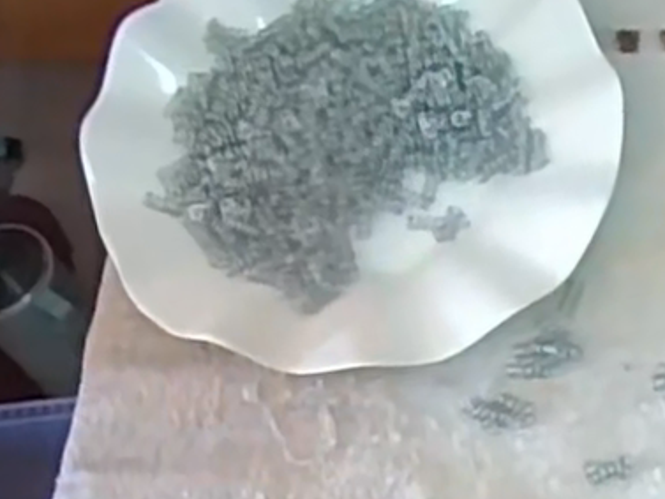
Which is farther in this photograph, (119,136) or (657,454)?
(119,136)

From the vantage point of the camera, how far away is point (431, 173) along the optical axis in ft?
1.320

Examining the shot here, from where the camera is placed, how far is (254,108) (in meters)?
0.407

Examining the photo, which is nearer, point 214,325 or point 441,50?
point 214,325

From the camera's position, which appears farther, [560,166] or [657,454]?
[560,166]

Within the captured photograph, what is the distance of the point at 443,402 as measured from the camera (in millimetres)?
368

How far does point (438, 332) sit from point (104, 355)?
0.380 ft

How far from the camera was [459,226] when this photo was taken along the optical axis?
394 millimetres

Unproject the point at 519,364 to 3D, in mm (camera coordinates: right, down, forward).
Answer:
(62, 38, 372)

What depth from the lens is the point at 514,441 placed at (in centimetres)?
36.2

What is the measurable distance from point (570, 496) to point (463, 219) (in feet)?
0.335

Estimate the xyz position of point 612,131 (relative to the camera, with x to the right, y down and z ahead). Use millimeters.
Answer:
(97, -41, 388)

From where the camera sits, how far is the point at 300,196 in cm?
39.4

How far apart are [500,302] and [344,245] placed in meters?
0.059

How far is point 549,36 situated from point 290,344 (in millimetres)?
150

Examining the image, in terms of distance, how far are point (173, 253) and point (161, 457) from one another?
0.226ft

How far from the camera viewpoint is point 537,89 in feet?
1.334

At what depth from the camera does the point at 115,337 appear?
39.6cm

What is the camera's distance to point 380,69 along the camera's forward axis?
40.5cm

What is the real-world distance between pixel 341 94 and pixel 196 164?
5.7cm

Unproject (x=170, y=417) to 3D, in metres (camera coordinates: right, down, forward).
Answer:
(-0.054, 0.056, 0.379)
